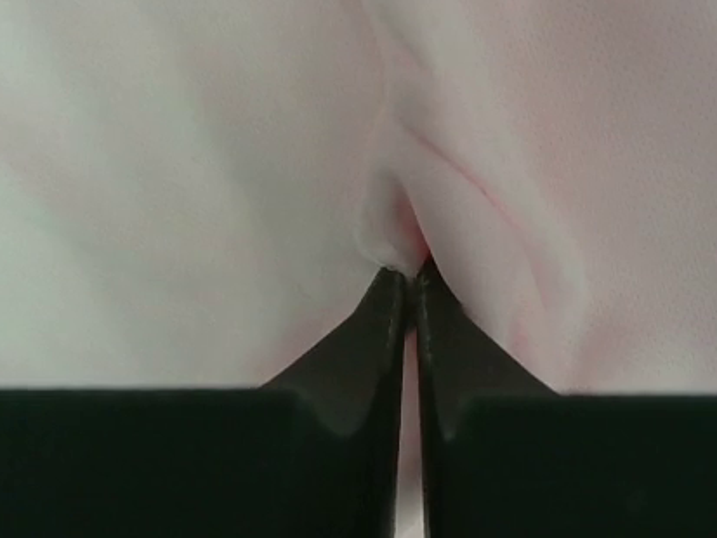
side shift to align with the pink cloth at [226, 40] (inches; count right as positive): -1.5
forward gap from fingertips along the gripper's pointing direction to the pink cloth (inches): 1.3
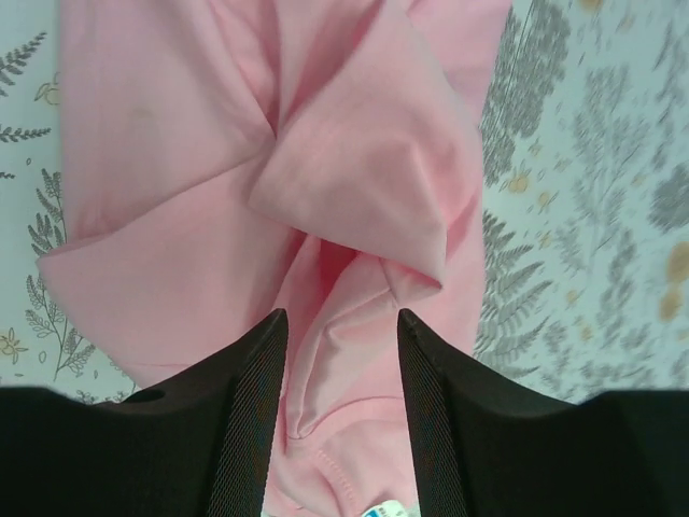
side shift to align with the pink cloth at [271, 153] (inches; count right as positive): -1.5
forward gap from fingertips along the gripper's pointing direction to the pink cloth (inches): 4.1
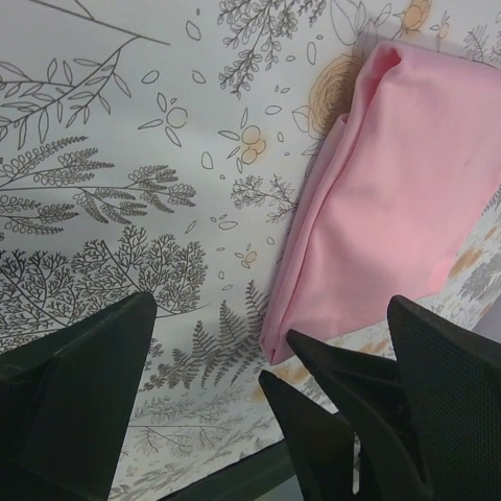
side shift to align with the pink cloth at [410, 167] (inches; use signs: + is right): 3.2
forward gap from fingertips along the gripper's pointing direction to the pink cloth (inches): 4.3
